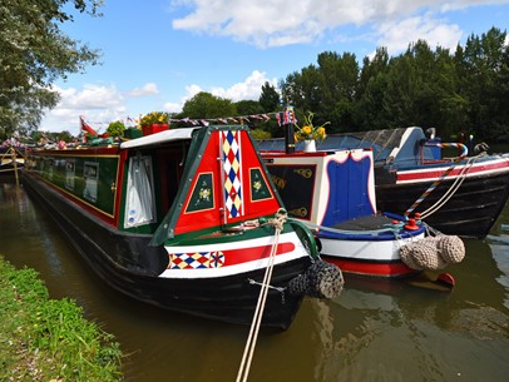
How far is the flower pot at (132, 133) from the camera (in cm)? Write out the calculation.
Edges: (123, 134), (142, 131)
Real size ≈ 31.3 cm
Apparent size = √((142 − 123)² + (134 − 131)²) = 19 px
Focal length ≈ 370 px
Distance = focal length × real size ÷ apparent size = 370 × 31.3 ÷ 19 = 609.5 cm
